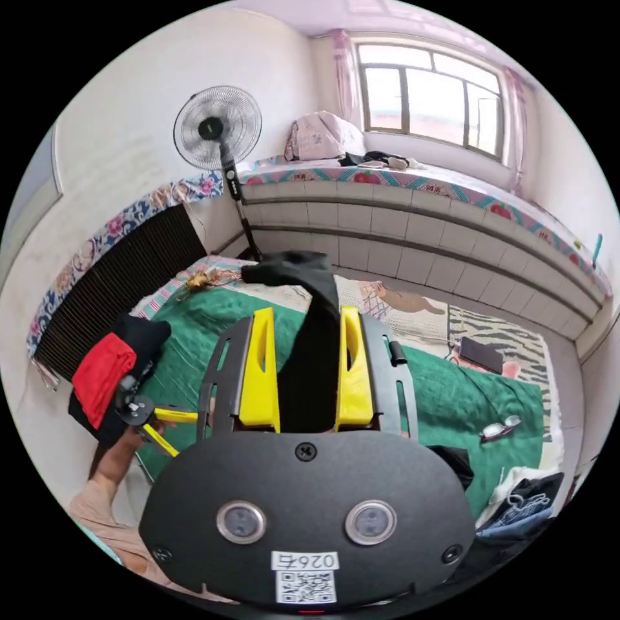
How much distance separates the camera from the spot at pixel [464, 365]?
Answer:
About 43.8 cm.
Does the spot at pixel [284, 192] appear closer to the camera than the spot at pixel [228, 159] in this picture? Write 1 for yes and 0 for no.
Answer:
0
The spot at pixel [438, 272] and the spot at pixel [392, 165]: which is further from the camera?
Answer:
The spot at pixel [438, 272] lies farther out.
